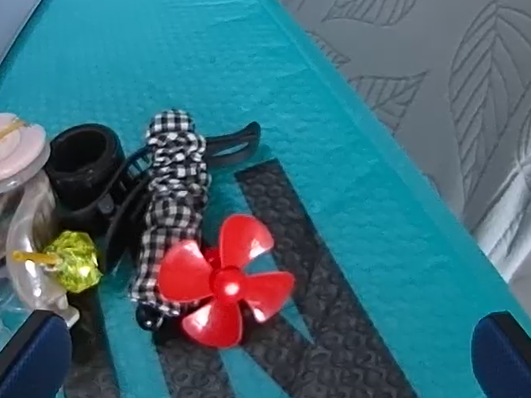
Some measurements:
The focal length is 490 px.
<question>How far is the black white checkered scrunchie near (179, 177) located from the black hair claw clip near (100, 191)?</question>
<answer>~47 mm.</answer>
